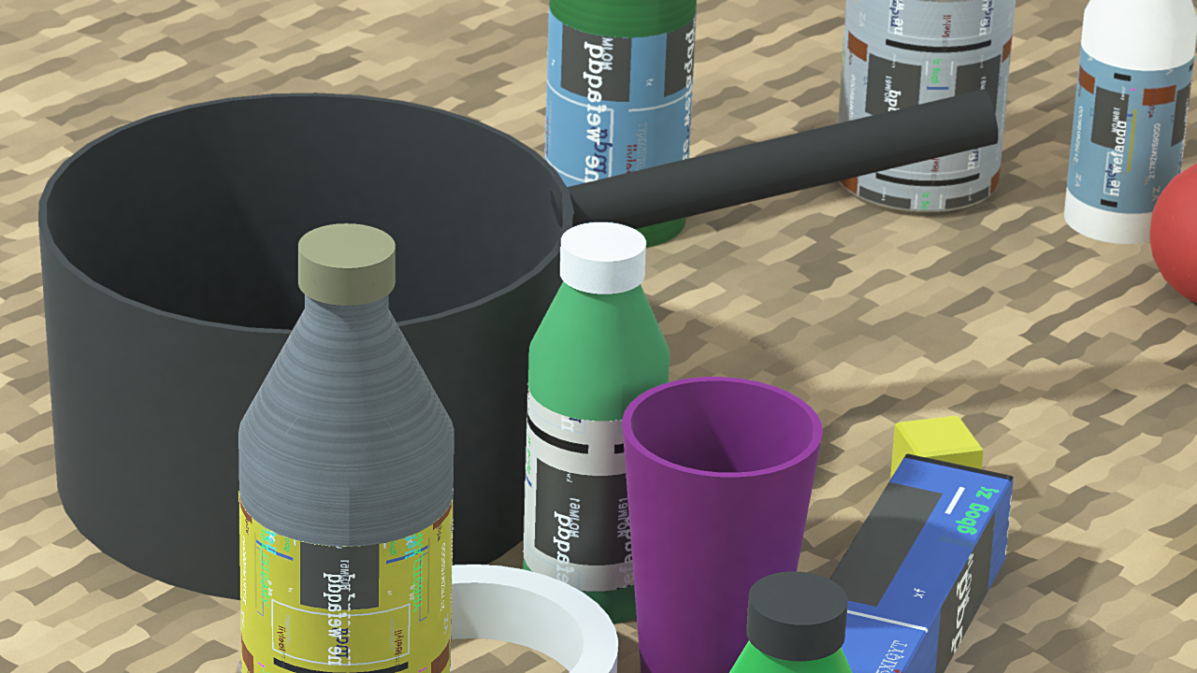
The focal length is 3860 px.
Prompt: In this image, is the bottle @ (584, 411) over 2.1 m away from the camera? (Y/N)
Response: N

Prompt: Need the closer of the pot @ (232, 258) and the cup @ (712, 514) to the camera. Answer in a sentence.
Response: Comparing the pot @ (232, 258) with the cup @ (712, 514), the nearer to the camera is the cup.

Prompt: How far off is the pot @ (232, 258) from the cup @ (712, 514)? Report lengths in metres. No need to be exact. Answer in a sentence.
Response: Going straight from the cup @ (712, 514) to the pot @ (232, 258) covers 0.3 m.

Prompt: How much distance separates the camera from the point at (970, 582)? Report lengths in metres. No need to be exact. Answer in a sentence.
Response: The estimated depth of the point at (970, 582) from the camera is 1.4 m.

